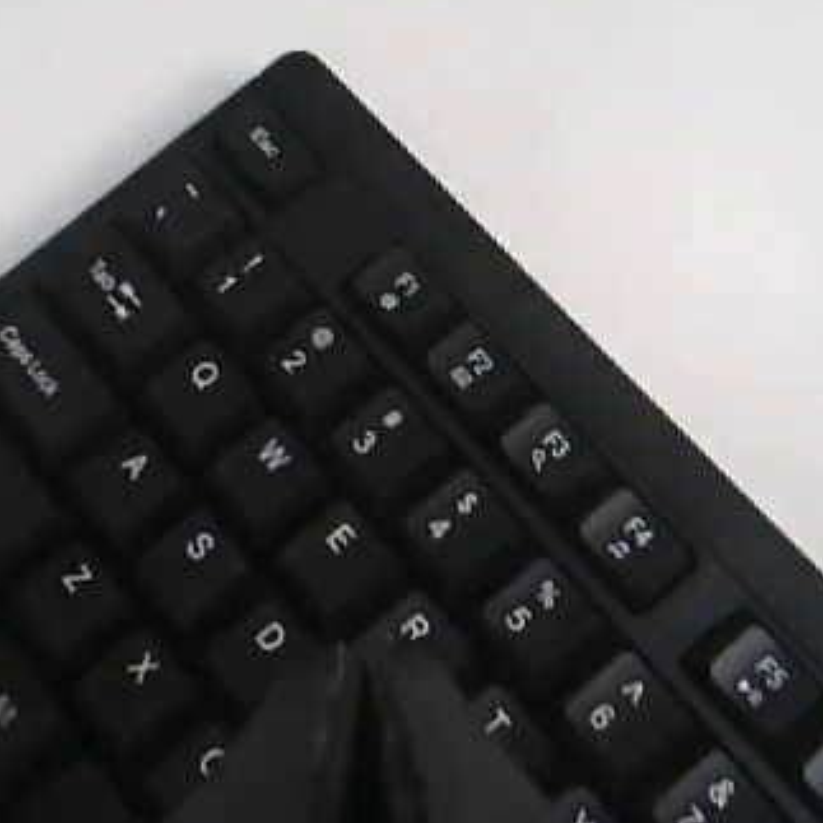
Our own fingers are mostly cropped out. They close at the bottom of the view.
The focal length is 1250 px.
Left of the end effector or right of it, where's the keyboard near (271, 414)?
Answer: left
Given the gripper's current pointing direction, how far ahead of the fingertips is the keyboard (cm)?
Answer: approx. 10.1 centimeters
